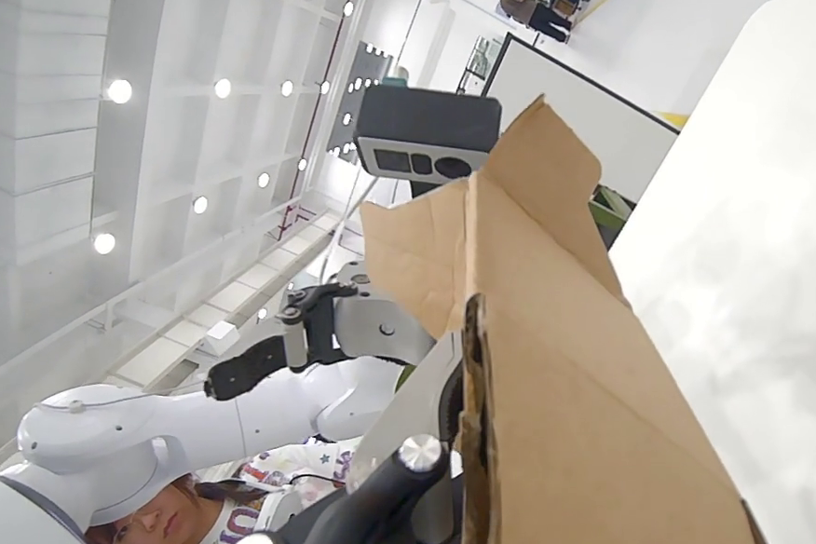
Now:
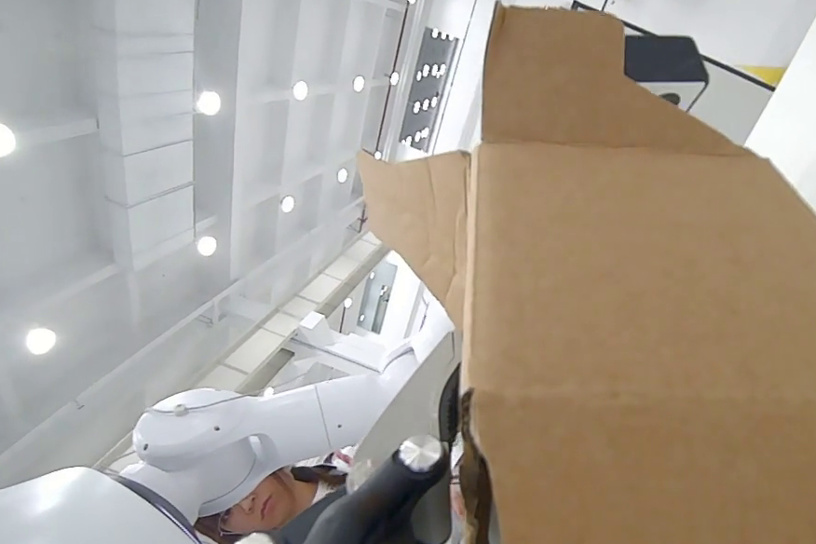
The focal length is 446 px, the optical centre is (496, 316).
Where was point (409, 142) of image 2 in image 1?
[337, 153]
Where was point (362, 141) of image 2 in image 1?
[287, 147]
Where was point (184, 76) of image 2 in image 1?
[94, 60]
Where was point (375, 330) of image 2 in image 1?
hidden
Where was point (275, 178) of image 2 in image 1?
[187, 176]
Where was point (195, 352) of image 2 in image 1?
[81, 361]
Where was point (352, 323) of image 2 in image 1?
hidden
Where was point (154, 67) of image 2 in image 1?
[60, 47]
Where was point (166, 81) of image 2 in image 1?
[72, 63]
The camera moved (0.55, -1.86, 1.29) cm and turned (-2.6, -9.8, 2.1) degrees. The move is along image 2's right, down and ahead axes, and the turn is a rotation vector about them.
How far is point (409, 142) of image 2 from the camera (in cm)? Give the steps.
Match in image 1: (337, 153)
Lens distortion: small
With the camera's turn undone = (337, 153) rotated by (2.6, 9.8, -2.1) degrees = (411, 142)
Parallax in x = 411 - 409 = 2 px, too small to triangulate
Estimated depth ≈ 650.6 cm
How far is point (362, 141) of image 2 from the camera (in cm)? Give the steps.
Match in image 1: (287, 147)
Lens distortion: small
With the camera's turn undone = (287, 147) rotated by (2.6, 9.8, -2.1) degrees = (365, 141)
Parallax in x = 365 - 362 = 3 px, too small to triangulate
Estimated depth ≈ 650.4 cm
